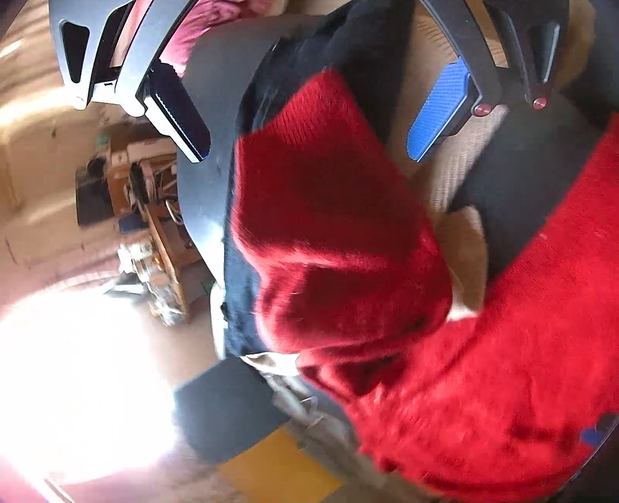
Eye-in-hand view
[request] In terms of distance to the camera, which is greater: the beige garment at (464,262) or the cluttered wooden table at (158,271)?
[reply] The cluttered wooden table
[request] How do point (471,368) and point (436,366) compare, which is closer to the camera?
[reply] Point (471,368)
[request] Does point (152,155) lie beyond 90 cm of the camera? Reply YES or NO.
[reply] YES
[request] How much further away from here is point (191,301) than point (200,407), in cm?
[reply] 46 cm
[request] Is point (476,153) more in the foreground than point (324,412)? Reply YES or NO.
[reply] YES
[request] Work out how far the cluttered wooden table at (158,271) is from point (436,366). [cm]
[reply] 125 cm
